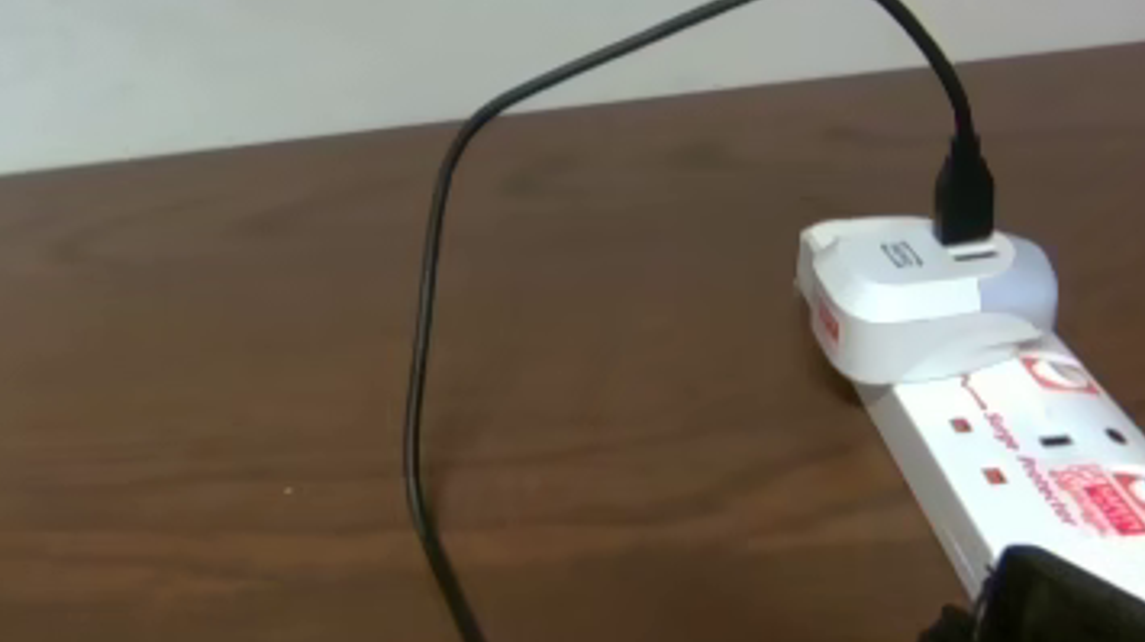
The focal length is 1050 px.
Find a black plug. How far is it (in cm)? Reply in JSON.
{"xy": [965, 191], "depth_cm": 33.2}
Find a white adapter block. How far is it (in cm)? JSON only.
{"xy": [1030, 462], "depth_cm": 29.7}
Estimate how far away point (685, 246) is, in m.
0.456
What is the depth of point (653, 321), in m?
0.414
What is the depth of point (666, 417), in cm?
36.4
